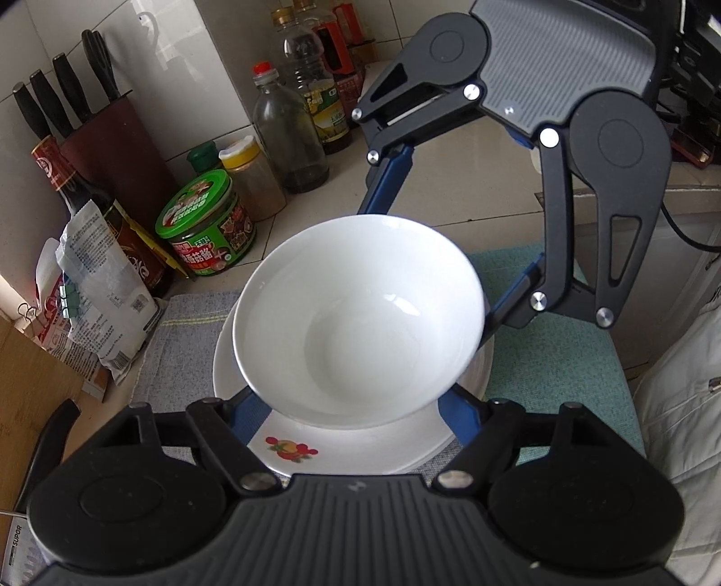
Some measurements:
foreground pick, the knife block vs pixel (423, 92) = Pixel (423, 92)
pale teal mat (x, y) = (550, 361)
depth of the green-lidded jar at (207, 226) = 31.1 centimeters
